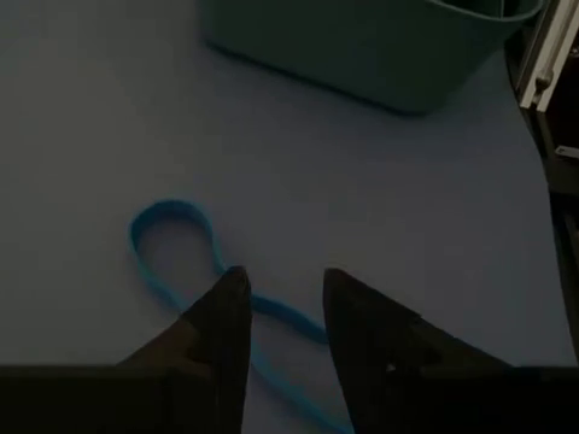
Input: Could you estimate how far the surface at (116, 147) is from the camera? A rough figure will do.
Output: Around 21 cm.
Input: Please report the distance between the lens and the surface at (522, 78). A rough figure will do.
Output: Around 30 cm.
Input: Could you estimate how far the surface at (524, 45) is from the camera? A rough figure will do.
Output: Around 31 cm.
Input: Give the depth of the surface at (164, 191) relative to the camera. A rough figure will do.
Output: Around 20 cm.
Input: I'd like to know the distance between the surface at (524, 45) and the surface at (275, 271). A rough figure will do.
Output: Around 27 cm.
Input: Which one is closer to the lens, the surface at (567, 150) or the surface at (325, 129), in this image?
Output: The surface at (325, 129).
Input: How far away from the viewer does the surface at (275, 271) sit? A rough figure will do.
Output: Around 19 cm.
